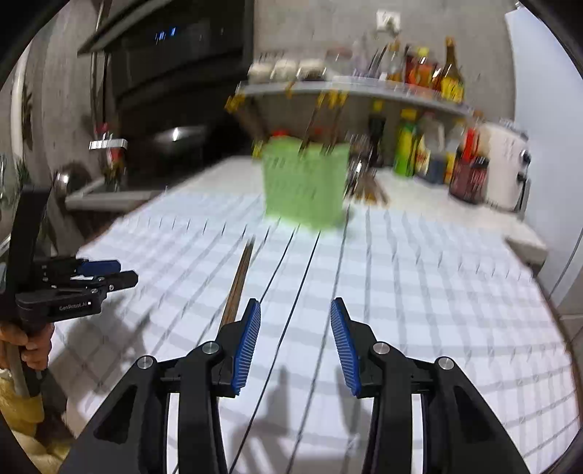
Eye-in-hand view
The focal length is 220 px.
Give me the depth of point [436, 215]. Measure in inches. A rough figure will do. 17
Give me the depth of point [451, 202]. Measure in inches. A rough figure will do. 20
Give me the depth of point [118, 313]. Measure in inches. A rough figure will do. 8
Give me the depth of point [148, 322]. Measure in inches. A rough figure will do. 8
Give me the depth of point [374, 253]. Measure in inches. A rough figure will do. 12
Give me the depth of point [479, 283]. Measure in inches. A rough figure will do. 10
